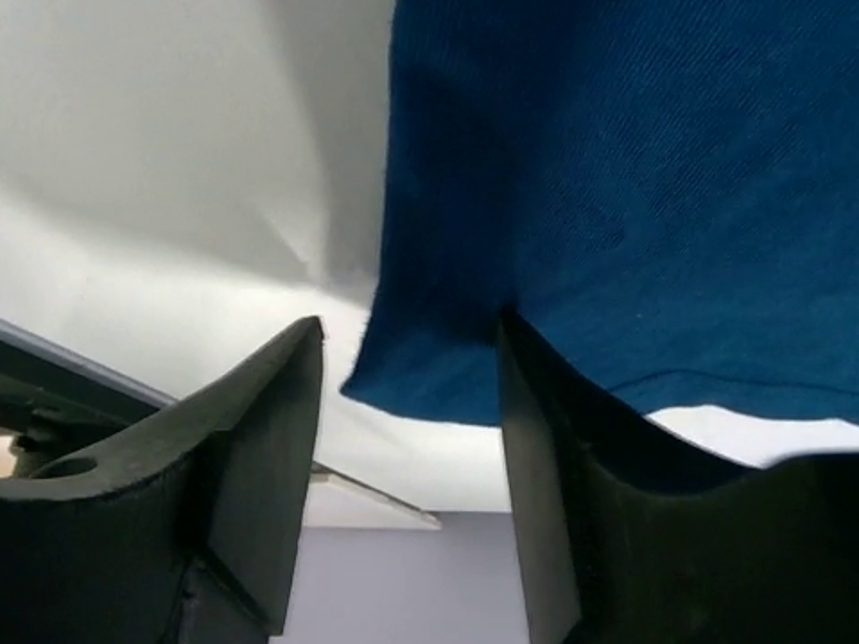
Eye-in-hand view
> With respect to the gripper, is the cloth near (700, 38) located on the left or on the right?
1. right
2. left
1
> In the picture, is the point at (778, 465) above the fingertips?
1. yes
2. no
2
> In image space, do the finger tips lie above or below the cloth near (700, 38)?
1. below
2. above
1
